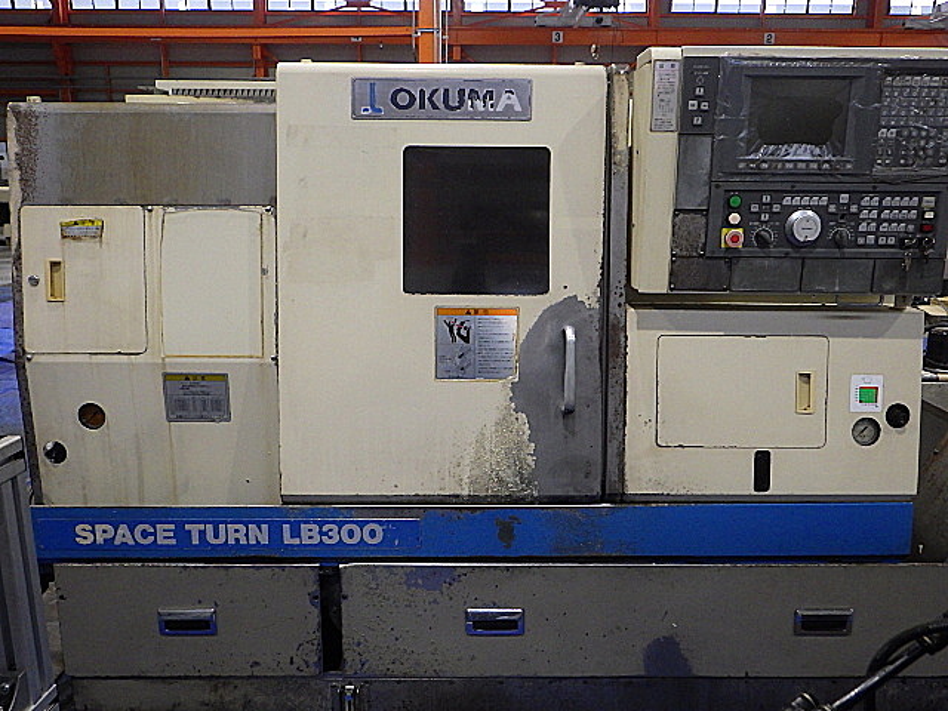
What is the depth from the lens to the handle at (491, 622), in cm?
196.4
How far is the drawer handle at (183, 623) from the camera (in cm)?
196.4
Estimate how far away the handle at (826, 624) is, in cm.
196.4
